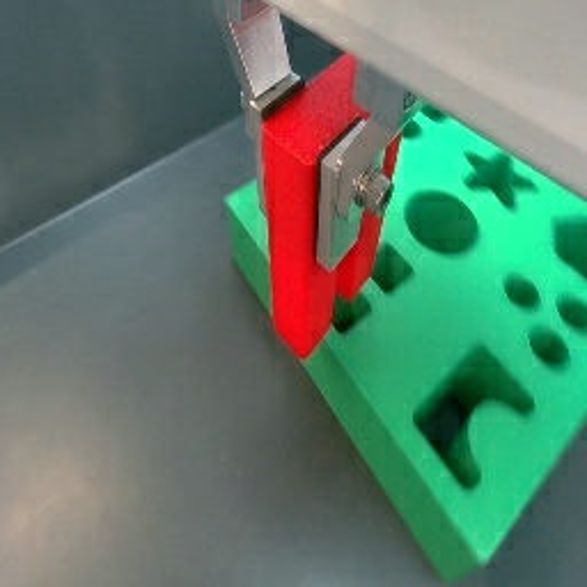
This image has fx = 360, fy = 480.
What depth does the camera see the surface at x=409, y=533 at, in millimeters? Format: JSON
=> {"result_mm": 205}
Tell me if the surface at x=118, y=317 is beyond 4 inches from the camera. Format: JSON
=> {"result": true}
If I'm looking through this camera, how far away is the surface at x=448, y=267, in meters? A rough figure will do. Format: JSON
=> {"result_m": 0.24}
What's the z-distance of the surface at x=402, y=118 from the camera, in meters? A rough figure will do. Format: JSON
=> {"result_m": 0.10}
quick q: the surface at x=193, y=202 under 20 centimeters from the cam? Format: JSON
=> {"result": false}
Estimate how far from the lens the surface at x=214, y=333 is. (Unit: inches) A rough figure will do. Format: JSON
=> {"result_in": 11}
